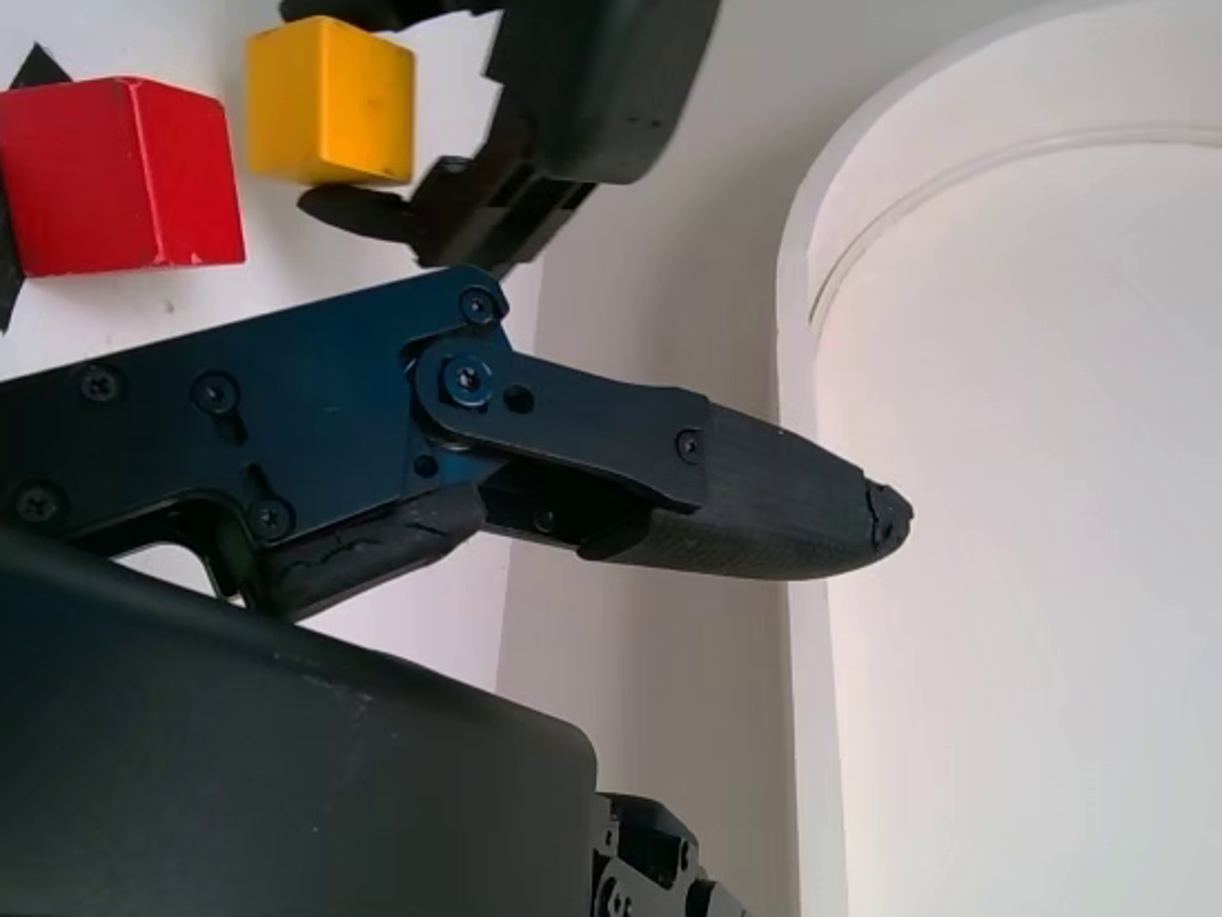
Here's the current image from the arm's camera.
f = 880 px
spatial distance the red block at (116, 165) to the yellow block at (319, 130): 12.2 centimeters
